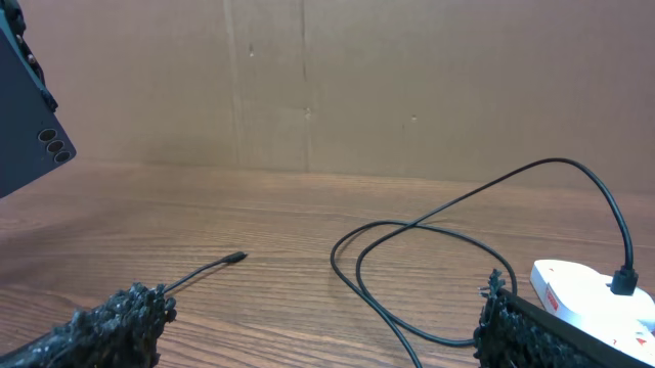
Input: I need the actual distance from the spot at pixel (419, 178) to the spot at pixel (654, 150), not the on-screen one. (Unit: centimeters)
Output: Roughly 36.6 centimeters in a straight line.
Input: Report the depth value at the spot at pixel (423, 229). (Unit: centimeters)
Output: About 46.6 centimeters from the camera.
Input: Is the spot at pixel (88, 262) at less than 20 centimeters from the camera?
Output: No
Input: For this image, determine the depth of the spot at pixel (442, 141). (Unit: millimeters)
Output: Around 589 millimeters.
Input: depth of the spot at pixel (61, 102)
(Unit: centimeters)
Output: The depth is 72.6 centimeters.
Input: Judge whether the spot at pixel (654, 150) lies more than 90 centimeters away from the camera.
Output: No
